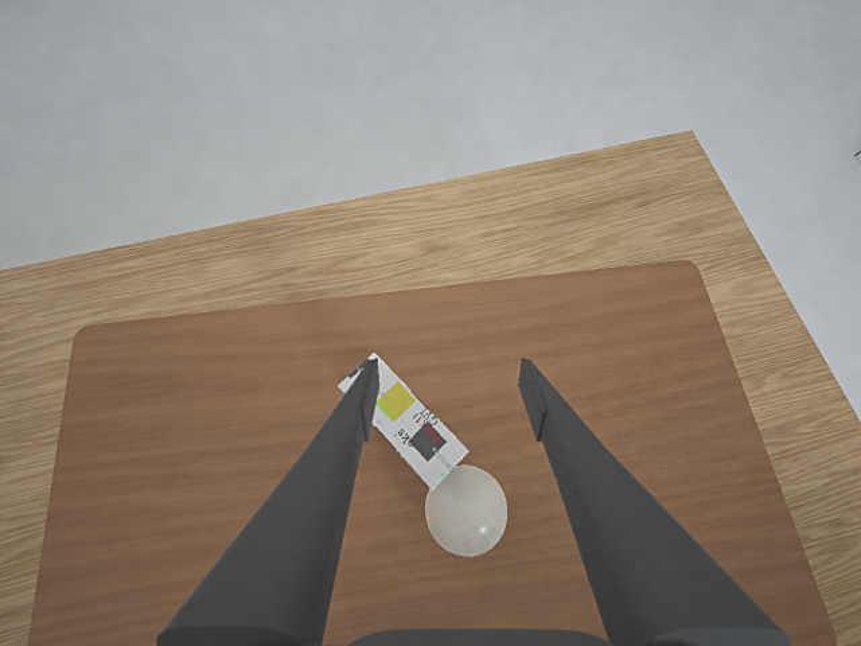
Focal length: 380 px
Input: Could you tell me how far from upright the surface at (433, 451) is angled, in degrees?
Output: 90°
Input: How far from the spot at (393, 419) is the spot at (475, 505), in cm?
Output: 10.3 centimeters
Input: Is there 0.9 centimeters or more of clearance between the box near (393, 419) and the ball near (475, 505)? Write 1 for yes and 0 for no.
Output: 0
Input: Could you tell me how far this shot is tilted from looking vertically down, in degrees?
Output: 17°
